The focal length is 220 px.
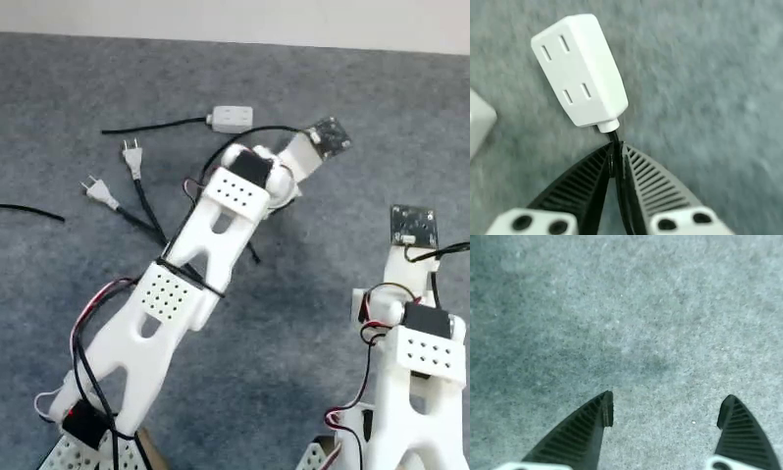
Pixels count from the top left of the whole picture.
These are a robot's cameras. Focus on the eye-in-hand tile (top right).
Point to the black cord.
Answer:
(613, 138)

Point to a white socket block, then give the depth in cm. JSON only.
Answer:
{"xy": [580, 68], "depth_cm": 11.4}

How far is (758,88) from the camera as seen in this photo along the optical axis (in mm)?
113

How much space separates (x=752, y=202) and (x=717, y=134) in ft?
0.134

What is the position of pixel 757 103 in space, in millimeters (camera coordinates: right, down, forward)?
(67, -7, 113)

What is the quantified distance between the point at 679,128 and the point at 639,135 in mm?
23

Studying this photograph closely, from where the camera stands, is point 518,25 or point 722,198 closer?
point 722,198

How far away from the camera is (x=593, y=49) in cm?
11.4

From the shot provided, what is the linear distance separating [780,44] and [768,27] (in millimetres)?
11

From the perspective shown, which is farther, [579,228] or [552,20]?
[552,20]

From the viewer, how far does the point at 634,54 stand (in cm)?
12.7

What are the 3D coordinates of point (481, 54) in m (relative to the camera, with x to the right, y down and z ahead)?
(-0.100, -0.043, 0.152)

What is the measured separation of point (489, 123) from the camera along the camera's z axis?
0.149 m

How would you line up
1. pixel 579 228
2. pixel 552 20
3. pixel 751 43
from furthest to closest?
1. pixel 552 20
2. pixel 751 43
3. pixel 579 228

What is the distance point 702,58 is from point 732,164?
5.9cm

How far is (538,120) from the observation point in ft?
0.485

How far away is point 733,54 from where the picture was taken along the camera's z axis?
0.114m

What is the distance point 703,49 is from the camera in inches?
4.62

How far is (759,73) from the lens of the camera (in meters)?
0.112
